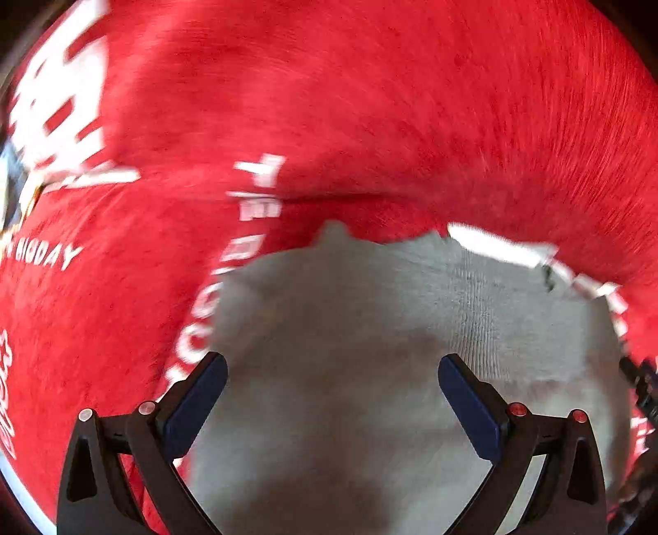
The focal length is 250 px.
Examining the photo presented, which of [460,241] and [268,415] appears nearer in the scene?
[268,415]

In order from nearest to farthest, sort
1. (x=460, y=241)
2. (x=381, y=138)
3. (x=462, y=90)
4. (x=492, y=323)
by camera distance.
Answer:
(x=462, y=90) → (x=381, y=138) → (x=492, y=323) → (x=460, y=241)

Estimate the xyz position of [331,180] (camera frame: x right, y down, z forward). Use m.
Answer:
(0.001, -0.063, 0.152)

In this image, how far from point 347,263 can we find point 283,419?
0.100m

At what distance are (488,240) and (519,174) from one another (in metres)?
0.087

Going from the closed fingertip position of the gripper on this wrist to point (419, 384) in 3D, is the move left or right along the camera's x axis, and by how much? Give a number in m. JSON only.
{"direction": "right", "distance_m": 0.049}

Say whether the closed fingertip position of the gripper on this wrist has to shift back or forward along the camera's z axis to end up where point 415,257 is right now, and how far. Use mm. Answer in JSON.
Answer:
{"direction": "forward", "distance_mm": 40}

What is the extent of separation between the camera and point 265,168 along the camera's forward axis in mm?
157

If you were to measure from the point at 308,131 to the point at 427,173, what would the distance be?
0.073 metres

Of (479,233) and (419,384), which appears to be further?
(479,233)

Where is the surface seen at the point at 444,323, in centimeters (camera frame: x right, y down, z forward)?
(7.3, 2.8, 14.9)

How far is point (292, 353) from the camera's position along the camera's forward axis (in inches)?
5.12

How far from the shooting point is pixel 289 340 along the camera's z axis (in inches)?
5.25

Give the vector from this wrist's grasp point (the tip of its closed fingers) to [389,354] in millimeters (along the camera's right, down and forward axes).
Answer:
(33, 7, 4)

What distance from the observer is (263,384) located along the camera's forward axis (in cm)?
12.0

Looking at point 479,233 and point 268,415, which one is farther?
point 479,233

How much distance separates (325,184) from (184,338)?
14.5cm

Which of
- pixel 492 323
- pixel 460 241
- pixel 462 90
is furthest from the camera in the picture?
pixel 460 241

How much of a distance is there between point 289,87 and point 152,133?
4.84 inches

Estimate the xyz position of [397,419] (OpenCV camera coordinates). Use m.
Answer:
(0.035, 0.072, 0.113)

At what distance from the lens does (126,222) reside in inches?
7.30

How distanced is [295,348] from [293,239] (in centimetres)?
9.0

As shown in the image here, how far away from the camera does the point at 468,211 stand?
15.8 cm

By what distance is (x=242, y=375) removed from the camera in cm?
12.2

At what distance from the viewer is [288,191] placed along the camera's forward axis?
6.71 inches

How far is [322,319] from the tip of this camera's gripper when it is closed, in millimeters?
17

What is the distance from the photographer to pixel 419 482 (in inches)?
3.65
